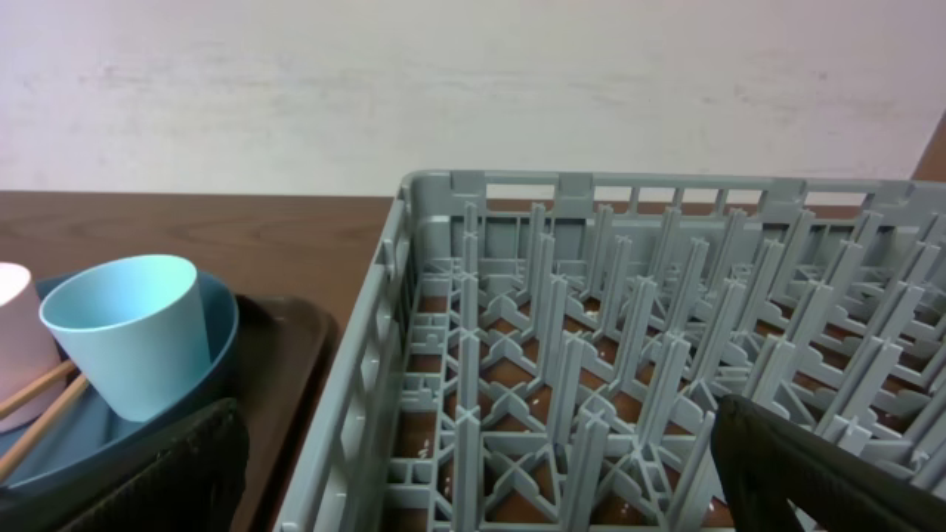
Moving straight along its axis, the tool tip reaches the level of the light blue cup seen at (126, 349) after 5 inches.
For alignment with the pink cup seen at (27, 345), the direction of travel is left.
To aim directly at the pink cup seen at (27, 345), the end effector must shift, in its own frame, down.
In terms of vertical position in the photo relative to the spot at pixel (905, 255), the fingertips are further down.
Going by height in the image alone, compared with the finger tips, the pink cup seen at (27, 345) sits higher.
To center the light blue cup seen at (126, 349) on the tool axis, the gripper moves 7 inches left and 3 inches down.
